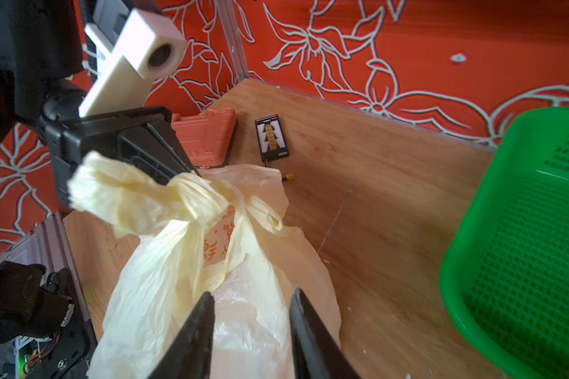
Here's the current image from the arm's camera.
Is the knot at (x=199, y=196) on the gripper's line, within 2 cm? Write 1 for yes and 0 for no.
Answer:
0
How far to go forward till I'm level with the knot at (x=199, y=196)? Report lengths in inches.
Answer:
2.0
